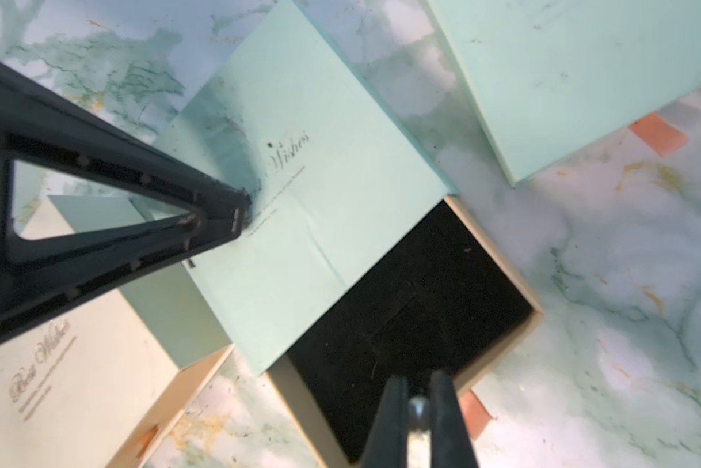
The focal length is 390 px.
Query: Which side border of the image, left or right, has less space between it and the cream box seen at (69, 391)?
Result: left
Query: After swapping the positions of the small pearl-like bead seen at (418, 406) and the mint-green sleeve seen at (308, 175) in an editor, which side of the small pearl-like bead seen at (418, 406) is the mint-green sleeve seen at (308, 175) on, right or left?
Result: right
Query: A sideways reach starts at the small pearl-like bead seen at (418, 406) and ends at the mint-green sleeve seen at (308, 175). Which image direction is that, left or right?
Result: left
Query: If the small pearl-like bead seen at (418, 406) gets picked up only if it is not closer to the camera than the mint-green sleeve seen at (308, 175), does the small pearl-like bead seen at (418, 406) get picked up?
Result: no
